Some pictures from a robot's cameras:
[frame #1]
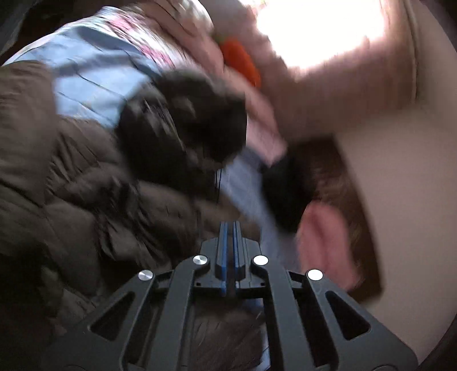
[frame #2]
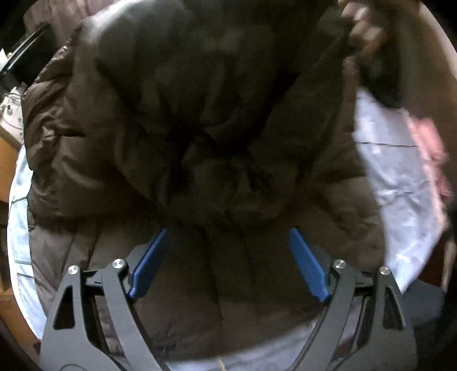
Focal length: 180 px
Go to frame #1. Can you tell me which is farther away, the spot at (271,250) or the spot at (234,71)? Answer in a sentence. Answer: The spot at (234,71) is farther.
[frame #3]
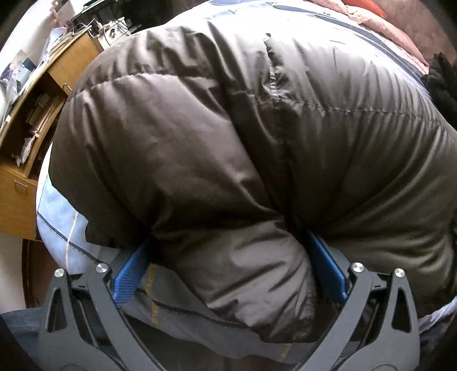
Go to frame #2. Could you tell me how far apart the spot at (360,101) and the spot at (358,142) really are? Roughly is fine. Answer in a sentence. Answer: They're about 9 inches apart.
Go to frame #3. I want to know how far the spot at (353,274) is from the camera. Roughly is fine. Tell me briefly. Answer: Approximately 2 inches.
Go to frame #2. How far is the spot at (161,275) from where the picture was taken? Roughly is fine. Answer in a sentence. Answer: It's roughly 6 inches from the lens.
